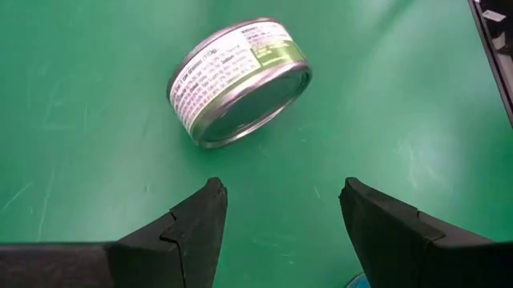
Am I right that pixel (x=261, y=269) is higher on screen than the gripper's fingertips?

no

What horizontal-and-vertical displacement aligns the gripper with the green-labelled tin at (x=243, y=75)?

left by 1.8cm; up by 4.5cm

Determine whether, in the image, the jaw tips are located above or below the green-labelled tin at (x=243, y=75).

below

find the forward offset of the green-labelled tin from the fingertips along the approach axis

3.4cm

